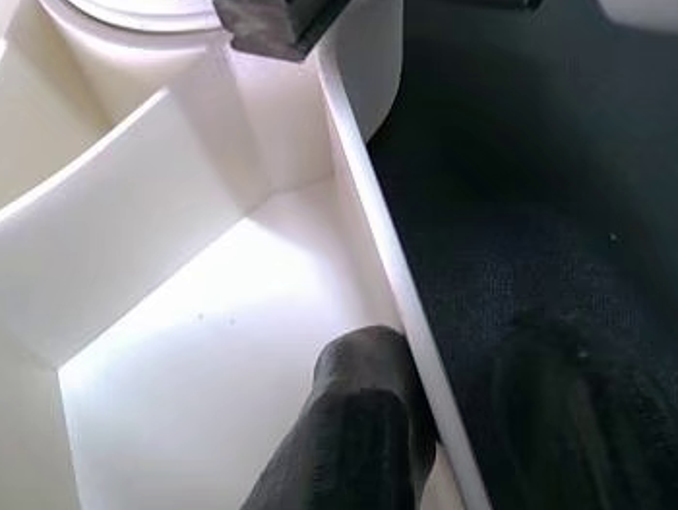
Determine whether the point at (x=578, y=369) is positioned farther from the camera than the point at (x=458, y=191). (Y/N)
N

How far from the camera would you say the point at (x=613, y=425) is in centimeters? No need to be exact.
roughly 7cm

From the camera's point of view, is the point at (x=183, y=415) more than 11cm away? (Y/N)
Y

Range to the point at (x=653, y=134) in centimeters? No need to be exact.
roughly 15cm

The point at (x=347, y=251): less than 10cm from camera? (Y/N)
N

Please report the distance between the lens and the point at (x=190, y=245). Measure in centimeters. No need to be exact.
roughly 14cm

